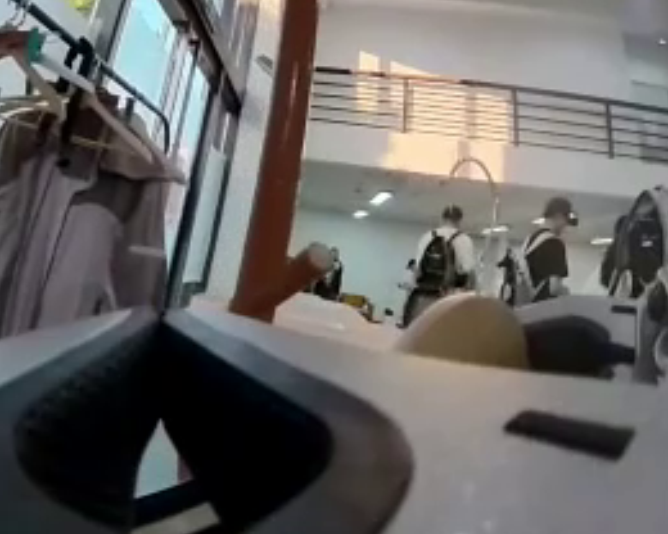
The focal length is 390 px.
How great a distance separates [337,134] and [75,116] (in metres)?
4.54

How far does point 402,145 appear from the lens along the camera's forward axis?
509.8 centimetres

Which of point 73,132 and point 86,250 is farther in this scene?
point 86,250

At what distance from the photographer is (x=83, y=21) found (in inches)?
41.83

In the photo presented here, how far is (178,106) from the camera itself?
2091 mm

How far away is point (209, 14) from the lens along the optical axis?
6.938 feet

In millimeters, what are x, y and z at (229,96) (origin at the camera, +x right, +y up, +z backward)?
(-896, 1570, -3342)

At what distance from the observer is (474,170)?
523.6 centimetres

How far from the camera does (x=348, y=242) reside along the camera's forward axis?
6529 mm

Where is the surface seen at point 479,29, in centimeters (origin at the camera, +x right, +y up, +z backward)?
(226.4, 302.1, -505.8)

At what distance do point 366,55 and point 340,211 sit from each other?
2533 mm

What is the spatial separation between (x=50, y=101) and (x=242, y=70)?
3.66 metres

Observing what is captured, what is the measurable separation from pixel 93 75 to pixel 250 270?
0.75 metres

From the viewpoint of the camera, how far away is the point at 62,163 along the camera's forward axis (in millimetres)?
664

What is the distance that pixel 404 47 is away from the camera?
4996 mm

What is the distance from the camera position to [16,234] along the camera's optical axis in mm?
700

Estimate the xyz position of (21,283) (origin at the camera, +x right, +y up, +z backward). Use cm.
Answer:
(-68.1, -9.2, -72.1)

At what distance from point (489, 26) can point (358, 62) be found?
1991mm

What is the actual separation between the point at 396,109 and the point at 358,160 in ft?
2.86
